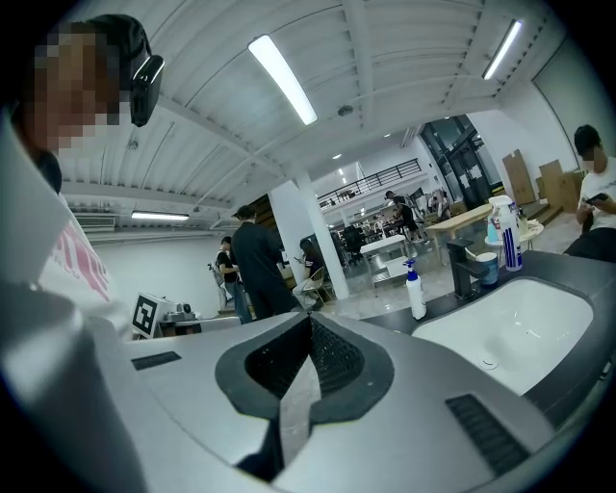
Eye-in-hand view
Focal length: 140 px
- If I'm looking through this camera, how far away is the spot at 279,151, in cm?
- approximately 238.3 cm
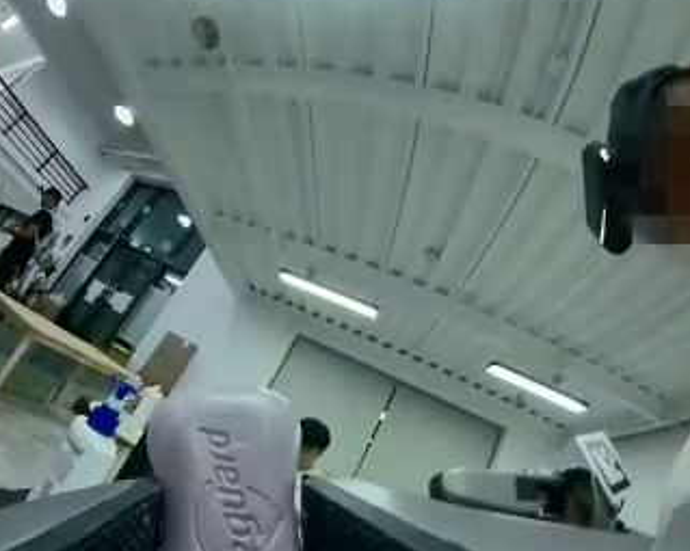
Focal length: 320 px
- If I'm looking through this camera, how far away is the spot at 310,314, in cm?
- approximately 522.6 cm
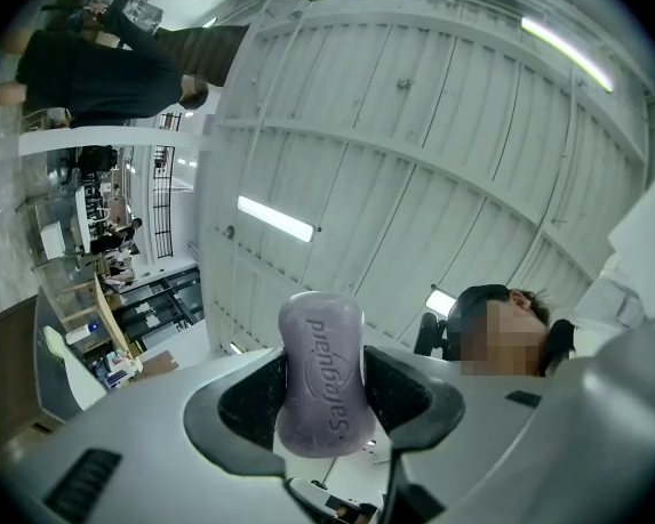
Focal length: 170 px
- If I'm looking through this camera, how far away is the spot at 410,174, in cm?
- approximately 142.7 cm
